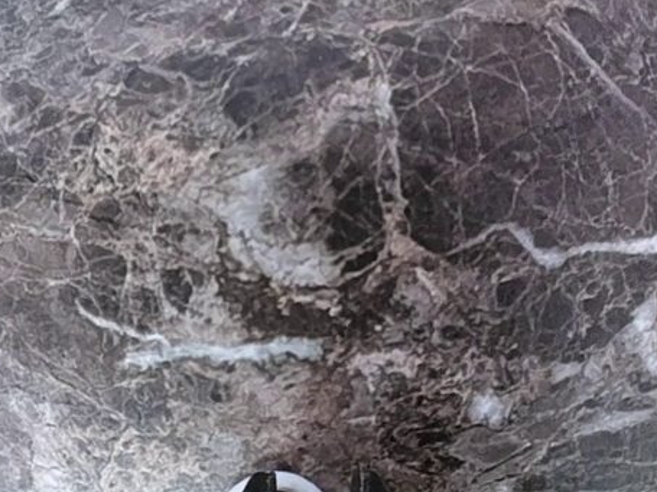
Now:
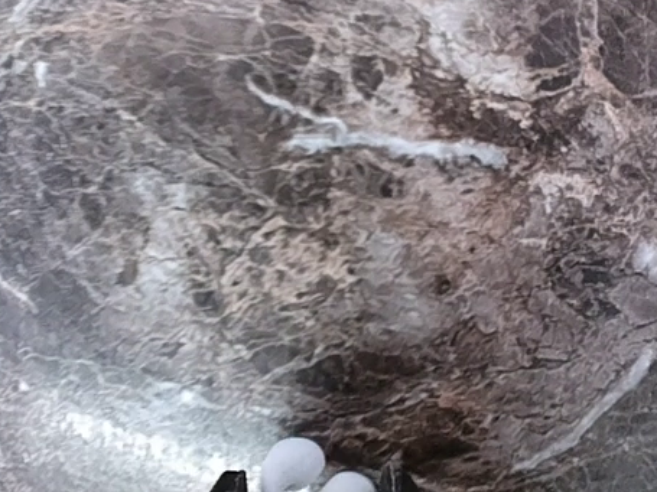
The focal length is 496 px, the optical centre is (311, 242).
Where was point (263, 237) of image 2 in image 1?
[123, 446]
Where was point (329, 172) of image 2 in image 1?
[164, 385]
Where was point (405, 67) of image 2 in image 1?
[210, 275]
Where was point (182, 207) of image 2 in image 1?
[52, 423]
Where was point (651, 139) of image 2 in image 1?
[473, 293]
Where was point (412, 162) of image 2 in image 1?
[233, 367]
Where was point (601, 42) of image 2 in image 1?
[406, 203]
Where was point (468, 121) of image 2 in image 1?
[278, 320]
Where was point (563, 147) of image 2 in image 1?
[378, 326]
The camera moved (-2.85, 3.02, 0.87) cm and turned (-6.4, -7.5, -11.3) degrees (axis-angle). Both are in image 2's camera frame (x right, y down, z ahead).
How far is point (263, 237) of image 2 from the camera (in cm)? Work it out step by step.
Same point in image 1: (123, 446)
Lens distortion: too large to triangulate
Depth ≈ 11.1 cm
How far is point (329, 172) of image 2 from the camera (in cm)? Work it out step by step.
Same point in image 1: (164, 385)
Lens distortion: too large to triangulate
Depth ≈ 10.7 cm
